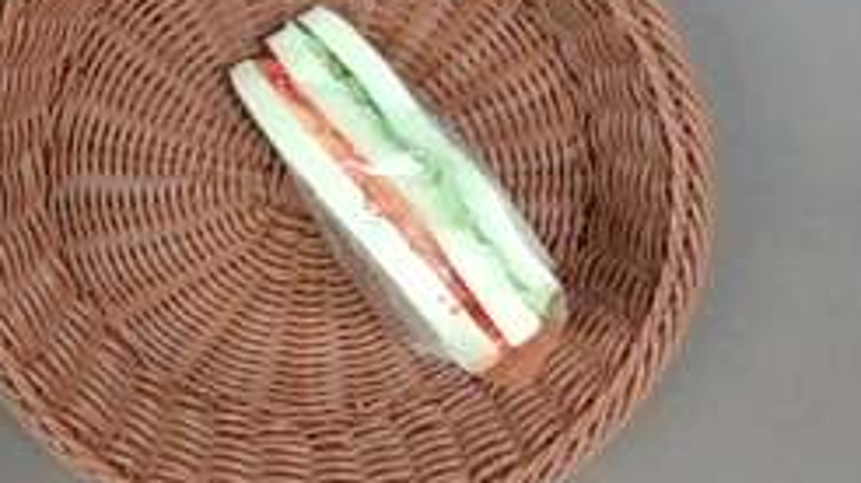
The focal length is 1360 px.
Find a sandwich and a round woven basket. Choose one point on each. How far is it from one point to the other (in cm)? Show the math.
Sandwich: at (463, 267), depth ~ 44.6 cm
Round woven basket: at (152, 295), depth ~ 56.4 cm
Gap in the image plane ~ 11.3 cm
Depth gap = 56.4 - 44.6 = 11.8 cm
Distance = sqrt(gap in the image plane**2 + depth gap**2) = sqrt(11.3**2 + 11.8**2) = 16.3 cm
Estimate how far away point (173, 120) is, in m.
0.54
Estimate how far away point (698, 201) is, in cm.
49.5
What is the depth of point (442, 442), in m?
0.56
